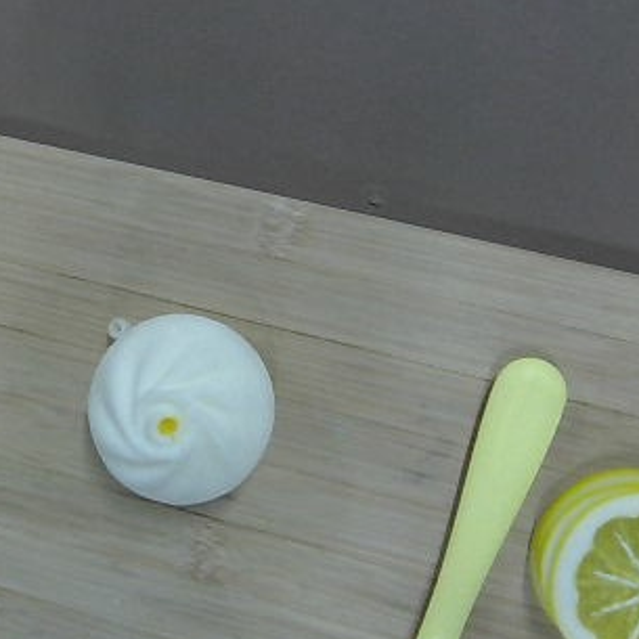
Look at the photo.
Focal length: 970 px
Query: With the gripper opened to 7 mm, will the handle at (529, 394) fit between the fingers?
[A] Yes
[B] No
Result: B
Query: Depth of the handle at (529, 394) from the viewer?
[A] 298 mm
[B] 210 mm
[C] 423 mm
Result: A
Query: Please estimate the real-world length of the handle at (529, 394), taking its longest visible dimension.
[A] 243 mm
[B] 395 mm
[C] 149 mm
[D] 91 mm
Result: D
